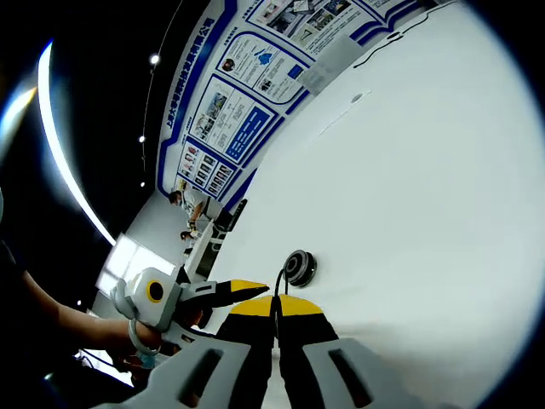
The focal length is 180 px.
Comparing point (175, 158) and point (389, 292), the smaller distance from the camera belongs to point (389, 292).
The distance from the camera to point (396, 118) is 0.2 m.
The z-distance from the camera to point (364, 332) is 0.1 m.
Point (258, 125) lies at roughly 2.3 m from the camera.
